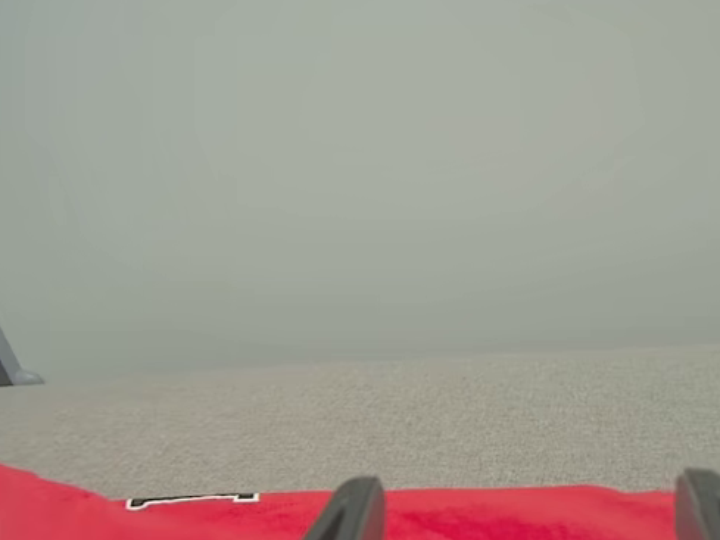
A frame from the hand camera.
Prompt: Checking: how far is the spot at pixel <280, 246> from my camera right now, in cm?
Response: 82.5 centimeters

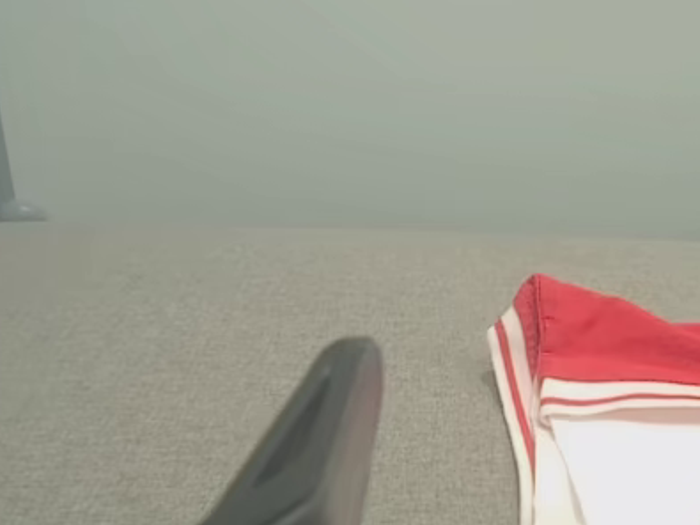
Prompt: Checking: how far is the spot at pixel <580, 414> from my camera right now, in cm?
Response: 29.4 centimeters

